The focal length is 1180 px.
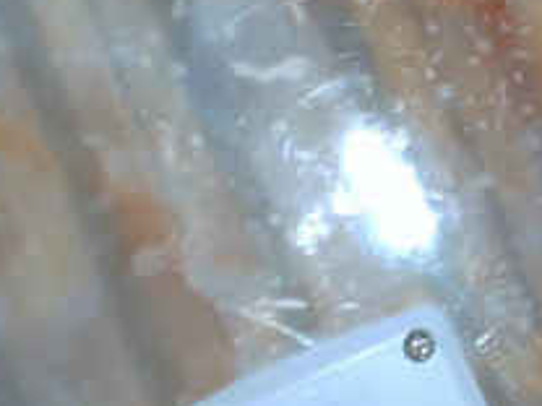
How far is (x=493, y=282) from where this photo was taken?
13.90 inches

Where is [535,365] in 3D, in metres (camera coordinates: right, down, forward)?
(0.080, 0.049, 0.348)

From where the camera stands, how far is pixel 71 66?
1.225 feet

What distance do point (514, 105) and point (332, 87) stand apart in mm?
56

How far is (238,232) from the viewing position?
14.23 inches

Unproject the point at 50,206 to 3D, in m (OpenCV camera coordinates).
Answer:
(-0.066, 0.002, 0.368)

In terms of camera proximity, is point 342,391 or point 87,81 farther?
point 87,81

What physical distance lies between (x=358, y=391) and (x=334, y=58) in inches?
4.97

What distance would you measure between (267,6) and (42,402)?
138 mm

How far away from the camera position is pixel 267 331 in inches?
14.03

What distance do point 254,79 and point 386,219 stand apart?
59 mm

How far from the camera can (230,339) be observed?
35.7 centimetres

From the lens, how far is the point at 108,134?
369 mm

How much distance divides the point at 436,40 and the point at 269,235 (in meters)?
0.079

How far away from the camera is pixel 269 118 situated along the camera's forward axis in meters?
0.366

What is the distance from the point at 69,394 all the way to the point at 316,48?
0.424ft

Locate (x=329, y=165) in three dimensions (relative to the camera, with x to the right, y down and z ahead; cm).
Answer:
(1.8, -1.2, 36.2)

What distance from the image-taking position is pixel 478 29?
364mm

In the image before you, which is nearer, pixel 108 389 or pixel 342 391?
pixel 342 391

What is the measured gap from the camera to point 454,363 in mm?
279
